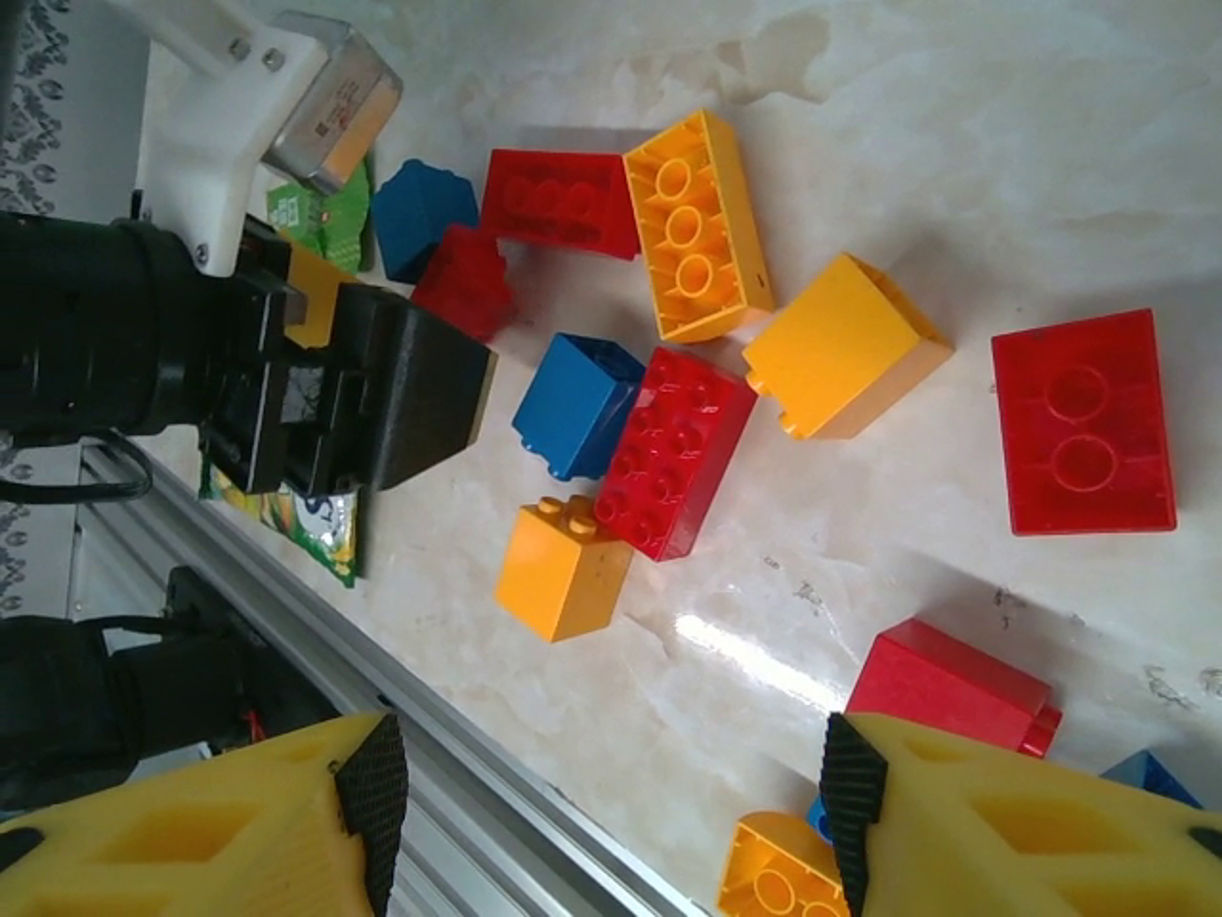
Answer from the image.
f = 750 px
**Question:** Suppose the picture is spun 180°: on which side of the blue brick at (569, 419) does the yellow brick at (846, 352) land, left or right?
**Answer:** left

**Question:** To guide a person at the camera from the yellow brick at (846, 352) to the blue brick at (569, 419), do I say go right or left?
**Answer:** left

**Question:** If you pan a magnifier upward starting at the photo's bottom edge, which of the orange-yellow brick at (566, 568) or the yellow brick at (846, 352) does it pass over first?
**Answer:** the orange-yellow brick

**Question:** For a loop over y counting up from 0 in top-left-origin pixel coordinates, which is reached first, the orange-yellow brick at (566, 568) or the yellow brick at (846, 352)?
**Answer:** the yellow brick

